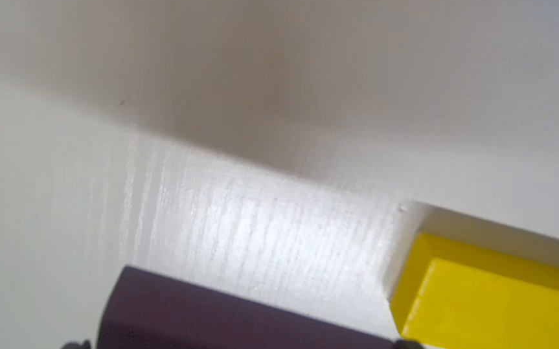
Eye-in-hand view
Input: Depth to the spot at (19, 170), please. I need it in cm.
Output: 14.3 centimeters
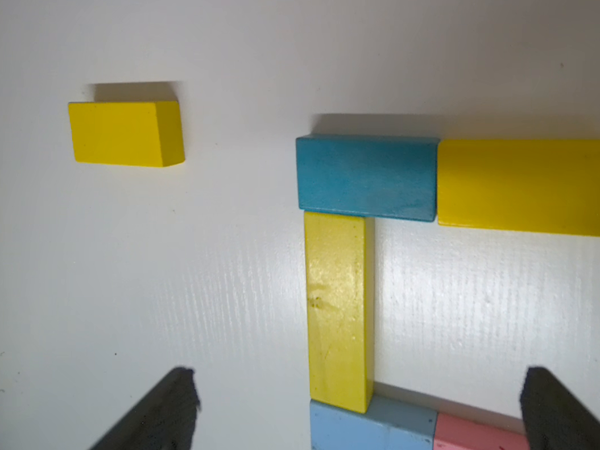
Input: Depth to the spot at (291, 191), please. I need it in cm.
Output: 18.0 centimeters
